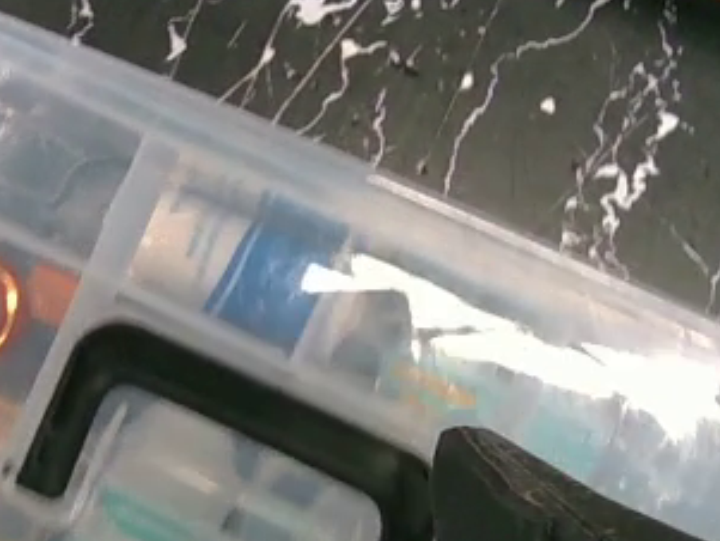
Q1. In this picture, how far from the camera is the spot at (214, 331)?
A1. 0.180 metres

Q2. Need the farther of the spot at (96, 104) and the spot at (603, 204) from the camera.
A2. the spot at (603, 204)

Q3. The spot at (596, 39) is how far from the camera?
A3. 0.318 metres

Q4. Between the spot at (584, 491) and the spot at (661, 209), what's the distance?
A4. 0.216 metres

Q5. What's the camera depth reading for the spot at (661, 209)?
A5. 0.315 metres

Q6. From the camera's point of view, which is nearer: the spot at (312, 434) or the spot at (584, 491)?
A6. the spot at (584, 491)

